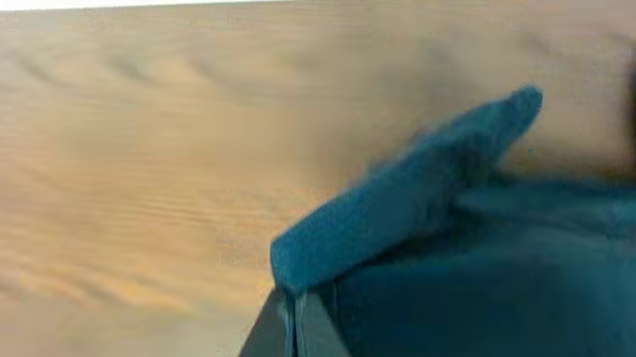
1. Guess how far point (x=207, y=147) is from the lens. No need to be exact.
I'd estimate 36 centimetres.
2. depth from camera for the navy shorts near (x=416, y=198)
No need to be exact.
Around 33 centimetres.
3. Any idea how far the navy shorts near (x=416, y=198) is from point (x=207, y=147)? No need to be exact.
I'd say 19 centimetres.
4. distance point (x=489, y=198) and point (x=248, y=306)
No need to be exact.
About 21 centimetres.
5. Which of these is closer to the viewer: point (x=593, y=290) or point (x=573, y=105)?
The closer one is point (x=593, y=290).
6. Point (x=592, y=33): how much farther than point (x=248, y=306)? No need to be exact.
Something like 9 centimetres.
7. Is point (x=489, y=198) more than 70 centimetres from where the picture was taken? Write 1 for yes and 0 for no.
0
